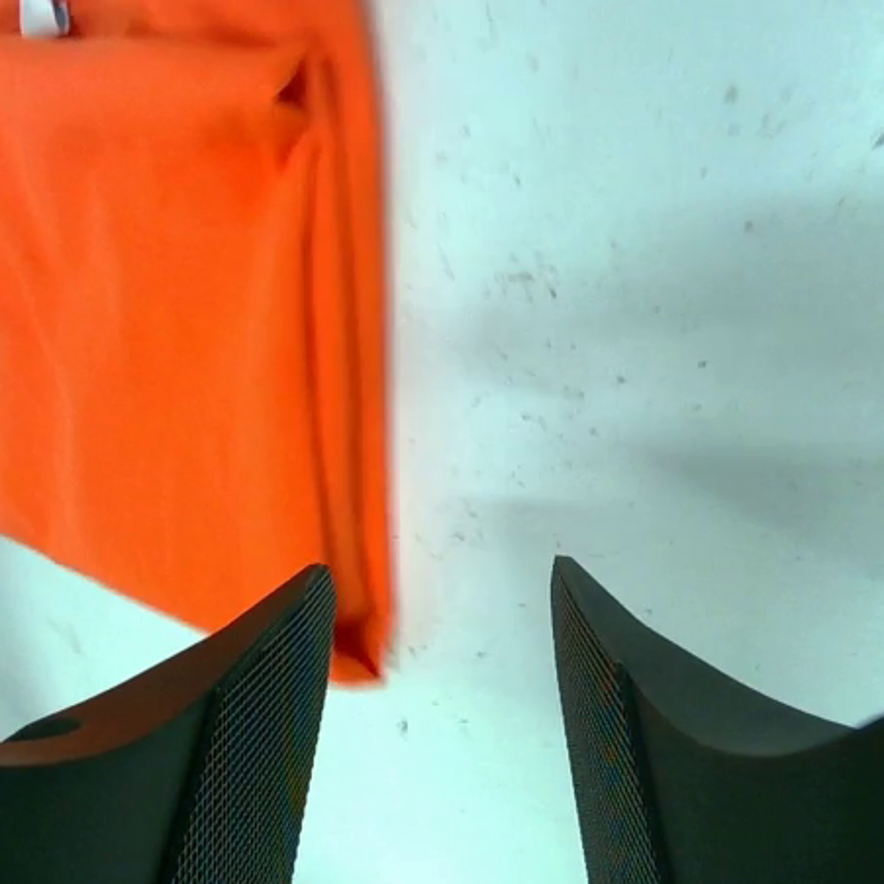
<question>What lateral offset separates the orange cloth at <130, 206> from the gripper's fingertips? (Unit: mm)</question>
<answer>Left: 89 mm.</answer>
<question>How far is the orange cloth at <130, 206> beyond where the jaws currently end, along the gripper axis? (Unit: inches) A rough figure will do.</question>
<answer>Roughly 5 in.</answer>
